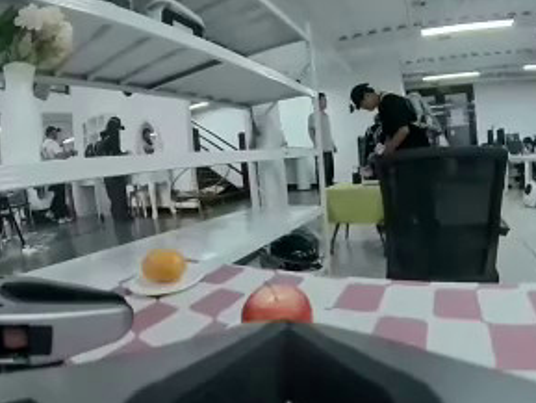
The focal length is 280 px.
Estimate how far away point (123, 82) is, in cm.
118.8
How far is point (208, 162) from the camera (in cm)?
94.9
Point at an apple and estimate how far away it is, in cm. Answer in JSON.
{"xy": [279, 305], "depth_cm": 27.6}
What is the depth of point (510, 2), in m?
2.798
